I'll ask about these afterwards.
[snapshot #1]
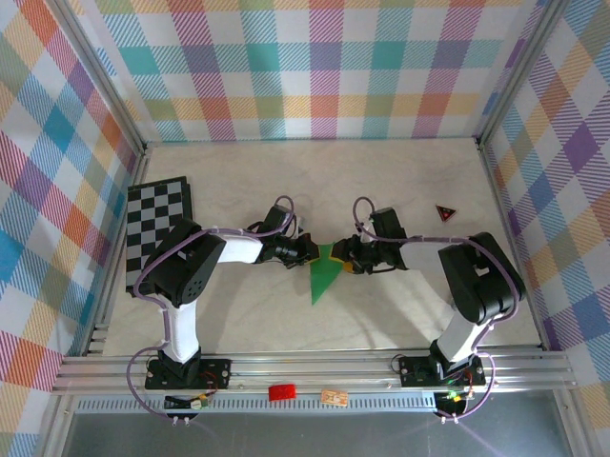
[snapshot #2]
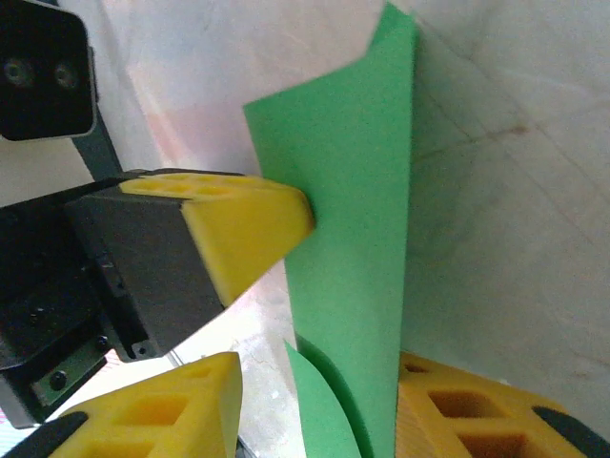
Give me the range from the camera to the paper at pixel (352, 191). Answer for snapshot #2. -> approx. 104 millimeters
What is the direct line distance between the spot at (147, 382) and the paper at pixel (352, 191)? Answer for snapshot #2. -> approx. 68 millimeters
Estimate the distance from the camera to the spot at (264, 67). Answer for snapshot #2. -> approx. 124 millimeters
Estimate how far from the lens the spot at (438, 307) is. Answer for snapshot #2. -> approx. 97 millimeters
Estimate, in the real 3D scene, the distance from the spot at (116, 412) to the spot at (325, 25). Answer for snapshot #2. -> approx. 98 millimeters
